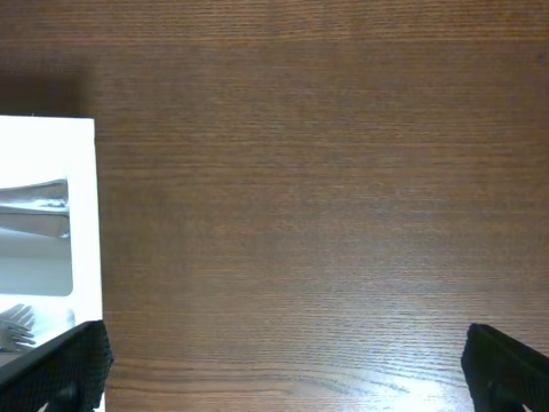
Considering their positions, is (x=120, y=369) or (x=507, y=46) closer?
(x=507, y=46)

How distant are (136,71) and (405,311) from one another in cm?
27.6

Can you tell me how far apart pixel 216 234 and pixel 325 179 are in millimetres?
93

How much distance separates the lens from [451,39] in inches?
10.54

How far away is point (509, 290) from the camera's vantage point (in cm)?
28.9

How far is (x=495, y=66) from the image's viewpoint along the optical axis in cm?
27.0

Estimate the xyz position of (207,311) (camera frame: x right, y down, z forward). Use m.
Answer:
(-0.053, 0.084, 0.294)

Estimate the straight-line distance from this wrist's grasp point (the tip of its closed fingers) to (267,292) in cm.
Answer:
20.0

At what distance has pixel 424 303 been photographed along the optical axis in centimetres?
29.1

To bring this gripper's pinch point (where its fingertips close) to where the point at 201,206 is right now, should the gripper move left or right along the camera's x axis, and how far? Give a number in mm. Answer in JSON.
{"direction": "left", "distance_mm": 57}

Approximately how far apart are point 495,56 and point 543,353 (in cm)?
23.8

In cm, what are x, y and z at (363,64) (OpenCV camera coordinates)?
(6.5, -10.4, 27.1)

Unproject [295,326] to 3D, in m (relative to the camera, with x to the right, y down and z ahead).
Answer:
(0.017, 0.096, 0.295)

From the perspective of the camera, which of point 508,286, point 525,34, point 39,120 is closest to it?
point 39,120

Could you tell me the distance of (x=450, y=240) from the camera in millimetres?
285

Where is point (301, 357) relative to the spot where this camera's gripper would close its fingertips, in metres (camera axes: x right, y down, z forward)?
(0.020, 0.087, 0.203)

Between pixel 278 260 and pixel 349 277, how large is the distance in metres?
0.057

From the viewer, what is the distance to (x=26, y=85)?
0.276 meters

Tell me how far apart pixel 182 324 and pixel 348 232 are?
149 mm

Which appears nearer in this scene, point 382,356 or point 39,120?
point 39,120

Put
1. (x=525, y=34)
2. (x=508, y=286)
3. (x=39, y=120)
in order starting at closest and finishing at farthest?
(x=39, y=120)
(x=525, y=34)
(x=508, y=286)

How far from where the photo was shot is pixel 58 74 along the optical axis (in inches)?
10.83

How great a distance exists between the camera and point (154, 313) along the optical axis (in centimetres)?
29.5

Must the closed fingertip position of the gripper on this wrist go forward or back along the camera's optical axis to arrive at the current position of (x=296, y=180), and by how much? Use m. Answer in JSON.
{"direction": "forward", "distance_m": 0.186}

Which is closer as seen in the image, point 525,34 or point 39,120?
point 39,120

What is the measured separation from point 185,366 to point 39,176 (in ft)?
0.607

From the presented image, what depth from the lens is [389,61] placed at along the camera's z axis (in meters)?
0.270
